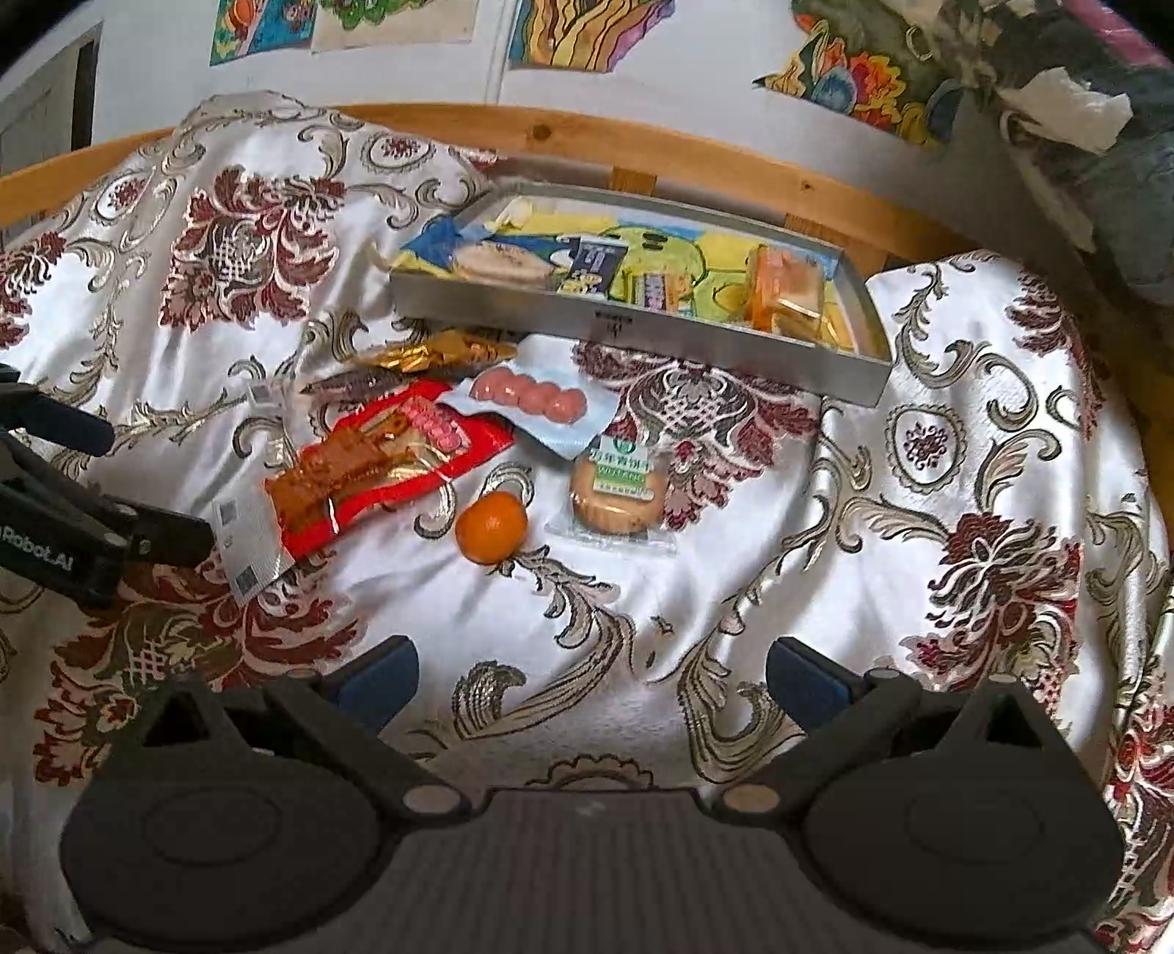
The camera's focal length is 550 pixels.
Assuming the metal tray near (845,376) stays put, should the orange near (491,531) be carried down or up in the picture to reach it?
up

Is the orange near (491,531) narrow enough to fit between fingers that open to 6.6 cm?
yes

In this wrist-camera shot, is the metal tray near (845,376) to the right or the left of the orange near (491,531)?
right

